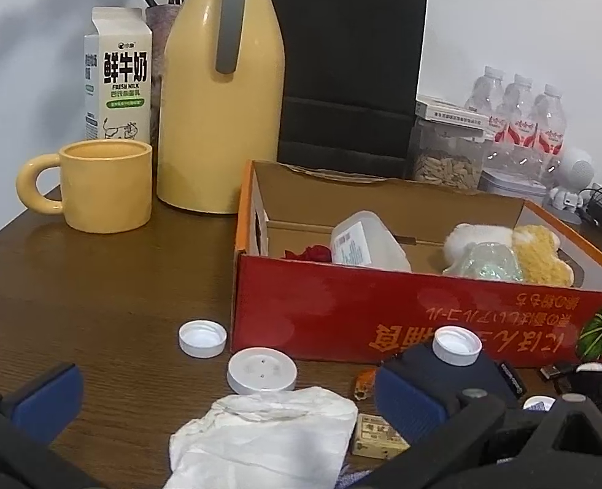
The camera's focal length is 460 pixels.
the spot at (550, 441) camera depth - 2.9 inches
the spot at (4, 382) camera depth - 8.3 inches
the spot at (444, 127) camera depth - 22.9 inches
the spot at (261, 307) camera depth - 10.2 inches
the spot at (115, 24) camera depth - 19.2 inches
